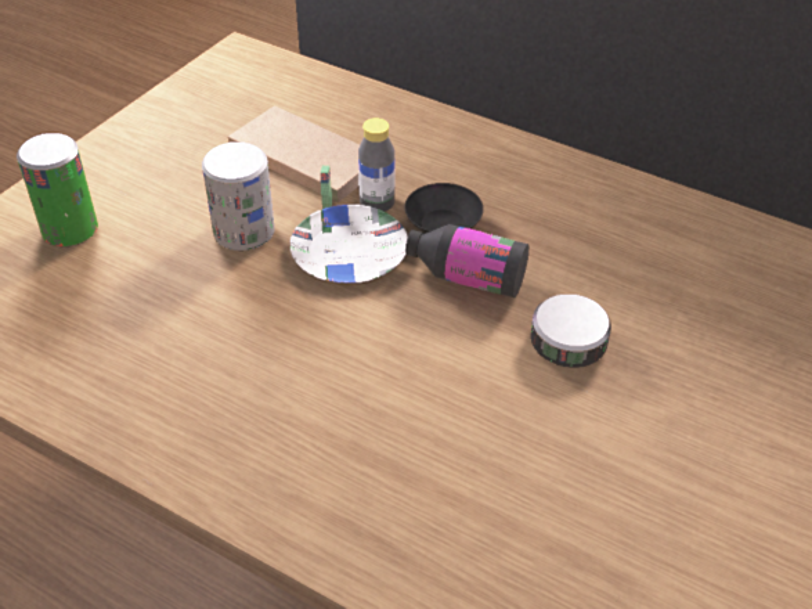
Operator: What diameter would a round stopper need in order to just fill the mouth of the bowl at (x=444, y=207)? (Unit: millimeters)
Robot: Approximately 94 mm.
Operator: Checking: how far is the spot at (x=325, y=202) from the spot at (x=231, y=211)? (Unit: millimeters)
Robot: Approximately 138 mm.
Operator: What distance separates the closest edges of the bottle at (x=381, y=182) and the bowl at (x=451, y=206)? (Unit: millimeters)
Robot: Approximately 24 mm.
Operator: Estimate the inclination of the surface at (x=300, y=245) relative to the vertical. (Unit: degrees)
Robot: Approximately 66 degrees.
